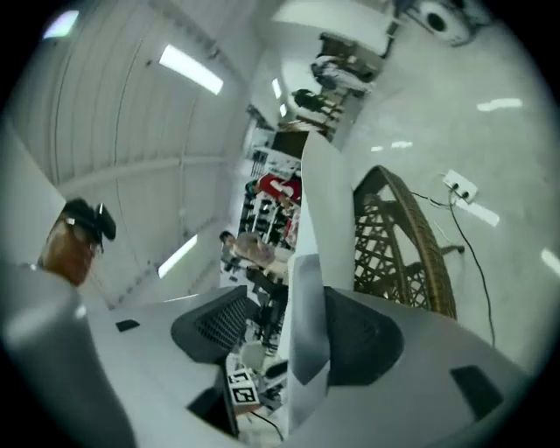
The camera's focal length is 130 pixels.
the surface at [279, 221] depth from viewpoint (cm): 325
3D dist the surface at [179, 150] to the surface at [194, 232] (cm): 210
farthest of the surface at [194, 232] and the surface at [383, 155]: surface at [194, 232]
